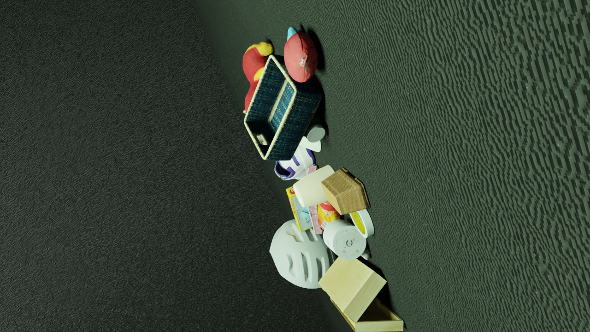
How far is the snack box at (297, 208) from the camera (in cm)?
143.6
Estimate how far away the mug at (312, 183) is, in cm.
107.6
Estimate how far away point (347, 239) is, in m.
1.02
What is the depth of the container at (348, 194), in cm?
90.2
